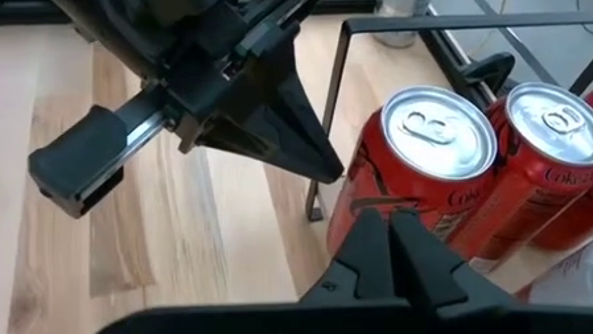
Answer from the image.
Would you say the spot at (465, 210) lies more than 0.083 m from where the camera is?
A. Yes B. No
A. Yes
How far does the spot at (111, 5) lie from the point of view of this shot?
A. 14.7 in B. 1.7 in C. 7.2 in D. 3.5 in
C. 7.2 in
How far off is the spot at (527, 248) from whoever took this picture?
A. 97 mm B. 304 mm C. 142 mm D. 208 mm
B. 304 mm
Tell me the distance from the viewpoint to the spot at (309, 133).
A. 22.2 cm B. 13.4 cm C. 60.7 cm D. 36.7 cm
A. 22.2 cm
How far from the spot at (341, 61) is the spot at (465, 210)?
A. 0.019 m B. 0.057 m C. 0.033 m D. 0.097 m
D. 0.097 m
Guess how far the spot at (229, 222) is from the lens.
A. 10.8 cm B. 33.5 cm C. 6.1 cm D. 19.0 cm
B. 33.5 cm
